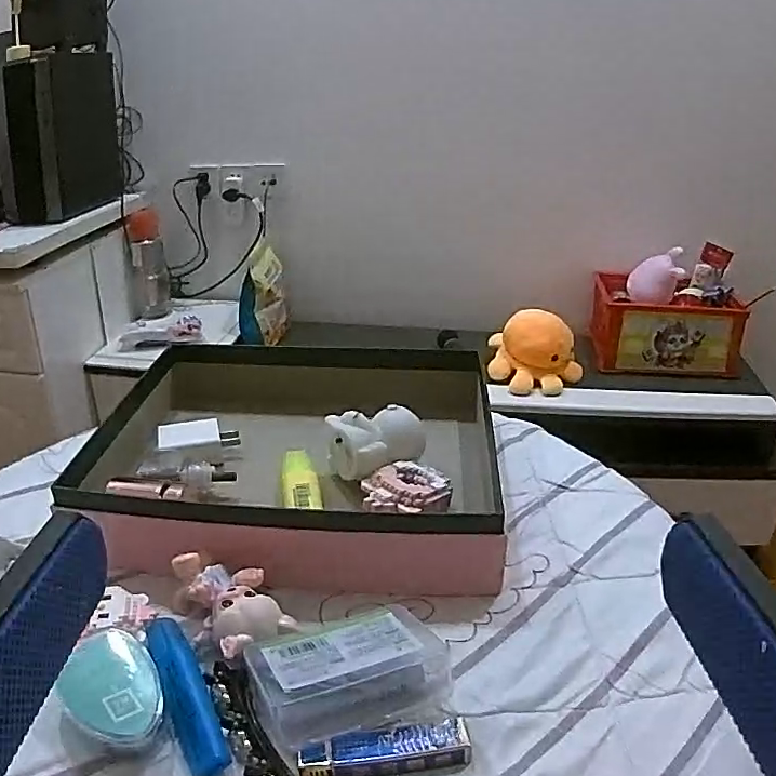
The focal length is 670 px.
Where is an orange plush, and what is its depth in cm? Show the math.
Location: (534, 350)
Edges: (533, 308), (533, 395)
Apparent span = 395 - 308 = 87 px
Actual span ≈ 17.0 cm
Distance from the camera = focal length * actual span / apparent span = 670 * 17.0 / 87 = 130.9 cm
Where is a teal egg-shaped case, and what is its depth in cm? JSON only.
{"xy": [109, 694], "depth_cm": 26.3}
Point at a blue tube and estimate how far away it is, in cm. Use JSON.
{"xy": [188, 699], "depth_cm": 27.9}
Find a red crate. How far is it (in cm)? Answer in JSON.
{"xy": [669, 326], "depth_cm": 129.9}
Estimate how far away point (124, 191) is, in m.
1.55
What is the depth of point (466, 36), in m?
1.36
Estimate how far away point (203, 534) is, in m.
0.37
